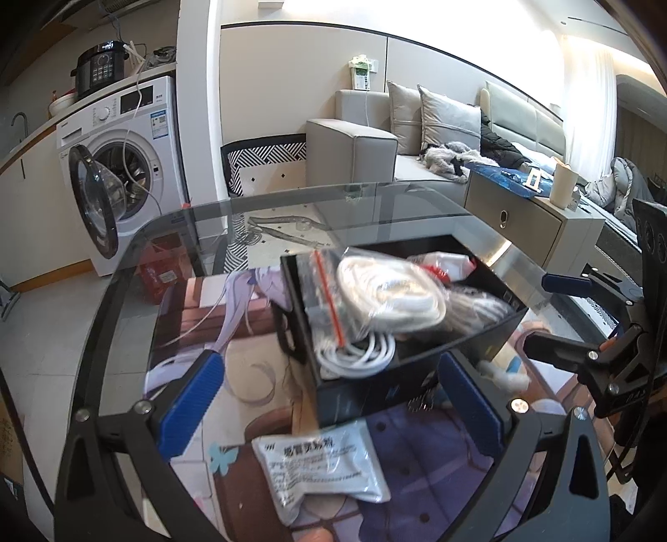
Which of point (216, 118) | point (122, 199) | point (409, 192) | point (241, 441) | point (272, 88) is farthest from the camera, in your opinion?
point (272, 88)

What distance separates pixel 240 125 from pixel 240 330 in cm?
148.3

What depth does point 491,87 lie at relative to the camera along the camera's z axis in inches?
52.00

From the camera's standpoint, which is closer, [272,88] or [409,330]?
[409,330]

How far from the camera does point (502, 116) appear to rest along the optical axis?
57.96 inches

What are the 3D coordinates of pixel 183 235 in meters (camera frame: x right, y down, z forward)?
(-0.277, -0.078, 0.415)

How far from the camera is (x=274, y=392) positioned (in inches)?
7.39

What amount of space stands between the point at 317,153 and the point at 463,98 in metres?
1.372

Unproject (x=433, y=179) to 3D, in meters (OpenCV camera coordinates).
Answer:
(0.448, -0.432, 1.004)

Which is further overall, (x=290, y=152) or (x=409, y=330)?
(x=290, y=152)

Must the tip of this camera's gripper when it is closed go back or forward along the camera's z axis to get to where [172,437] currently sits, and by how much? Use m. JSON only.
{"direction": "back", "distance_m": 0.074}

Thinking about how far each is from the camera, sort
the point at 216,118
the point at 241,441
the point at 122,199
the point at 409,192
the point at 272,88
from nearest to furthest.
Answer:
the point at 241,441 → the point at 409,192 → the point at 122,199 → the point at 216,118 → the point at 272,88

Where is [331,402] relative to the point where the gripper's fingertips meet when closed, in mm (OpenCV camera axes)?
(0, 37, 3)

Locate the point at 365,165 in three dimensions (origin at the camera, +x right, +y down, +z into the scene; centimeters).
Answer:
(12.5, -41.4, 88.2)

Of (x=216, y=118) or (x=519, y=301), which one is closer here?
(x=519, y=301)

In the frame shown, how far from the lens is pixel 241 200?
1.652 feet

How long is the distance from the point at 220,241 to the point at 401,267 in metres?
0.325

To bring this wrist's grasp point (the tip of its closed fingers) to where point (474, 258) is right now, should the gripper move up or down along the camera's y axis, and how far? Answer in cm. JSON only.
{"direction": "up", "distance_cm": 5.3}

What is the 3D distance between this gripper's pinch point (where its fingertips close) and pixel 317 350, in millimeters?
8

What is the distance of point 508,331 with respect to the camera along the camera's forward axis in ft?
0.560

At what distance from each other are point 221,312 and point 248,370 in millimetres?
81

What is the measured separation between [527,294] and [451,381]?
0.994 ft

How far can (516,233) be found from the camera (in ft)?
2.190

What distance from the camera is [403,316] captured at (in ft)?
0.484

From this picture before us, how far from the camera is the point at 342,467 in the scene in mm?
133

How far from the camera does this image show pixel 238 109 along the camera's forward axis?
1200 mm

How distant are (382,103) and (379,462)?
1672 millimetres
